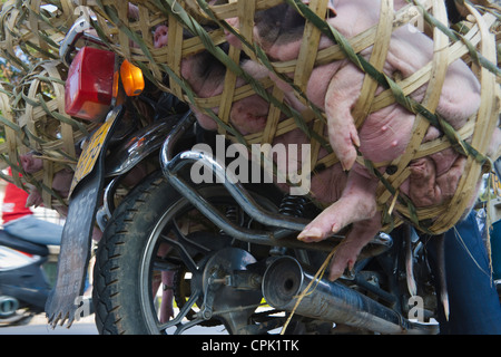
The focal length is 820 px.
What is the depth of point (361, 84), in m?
1.665
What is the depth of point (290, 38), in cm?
169.4
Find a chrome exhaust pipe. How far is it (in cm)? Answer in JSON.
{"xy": [331, 301], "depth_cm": 200.0}
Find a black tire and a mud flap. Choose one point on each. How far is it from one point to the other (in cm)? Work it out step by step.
Black tire: pixel (131, 253), depth: about 199.8 cm
Mud flap: pixel (79, 234), depth: about 201.0 cm
Gap across the image: about 13.7 cm
Depth gap = 201.0 - 199.8 = 1.2 cm
Distance = sqrt(gap across the image^2 + depth gap^2) = sqrt(13.7^2 + 1.2^2) = 13.8 cm
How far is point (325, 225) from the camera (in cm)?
170.9
